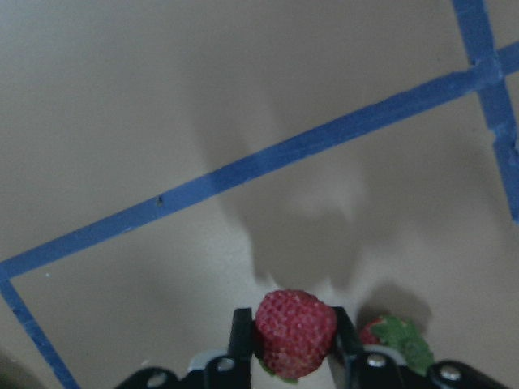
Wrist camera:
Q: how far are the fingertips from the strawberry at (x=296, y=326)?
A) 2.9 cm B) 1.4 cm
A
